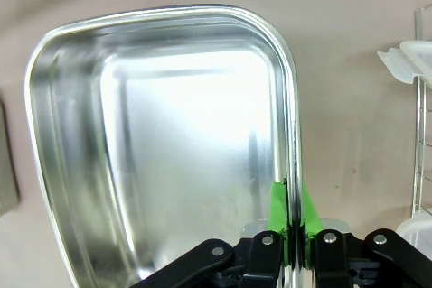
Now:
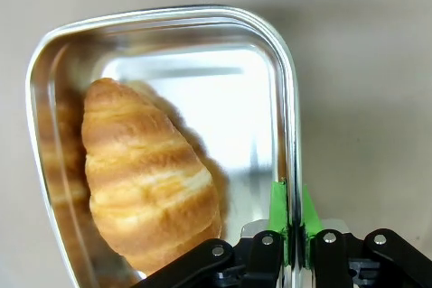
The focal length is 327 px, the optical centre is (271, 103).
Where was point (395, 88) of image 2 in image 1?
[315, 97]
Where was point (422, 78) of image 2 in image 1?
[330, 92]
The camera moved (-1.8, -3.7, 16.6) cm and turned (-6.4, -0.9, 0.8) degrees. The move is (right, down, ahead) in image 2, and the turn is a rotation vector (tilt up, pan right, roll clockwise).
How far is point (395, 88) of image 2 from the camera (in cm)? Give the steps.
Same point in image 1: (315, 97)
Lens distortion: too large to triangulate
Depth ~ 17.3 cm
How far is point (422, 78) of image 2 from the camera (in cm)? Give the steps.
Same point in image 1: (330, 92)
Lens distortion: too large to triangulate
Depth ~ 17.1 cm
